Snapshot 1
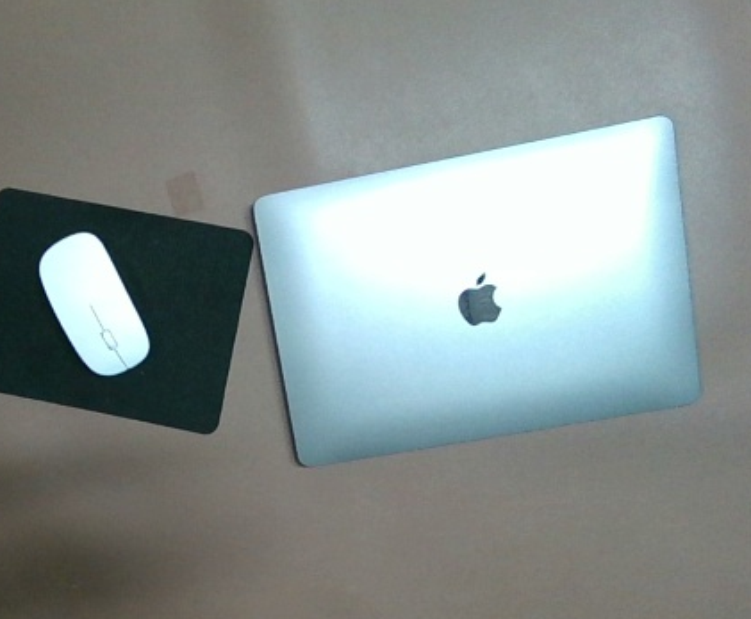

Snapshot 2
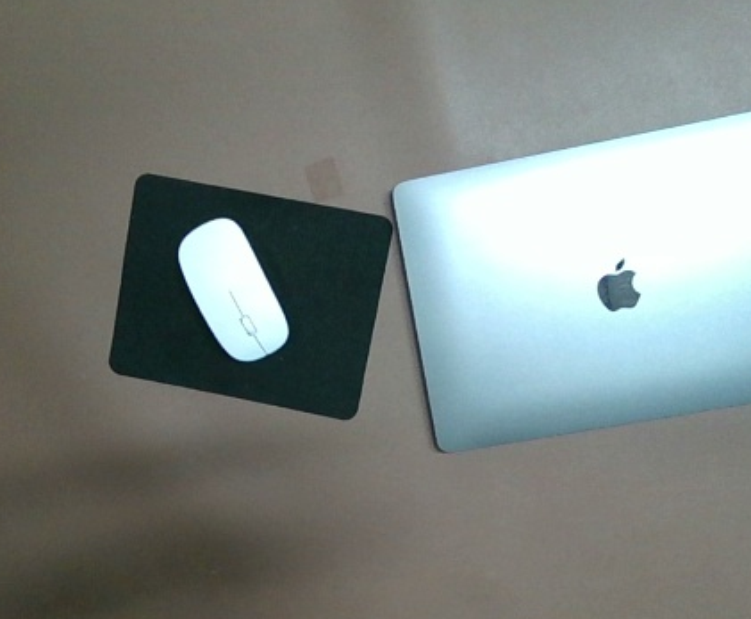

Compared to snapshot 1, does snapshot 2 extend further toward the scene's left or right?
Left

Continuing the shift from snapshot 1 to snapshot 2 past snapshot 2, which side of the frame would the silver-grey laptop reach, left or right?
Right

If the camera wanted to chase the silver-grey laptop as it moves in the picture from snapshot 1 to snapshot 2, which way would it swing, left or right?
Right

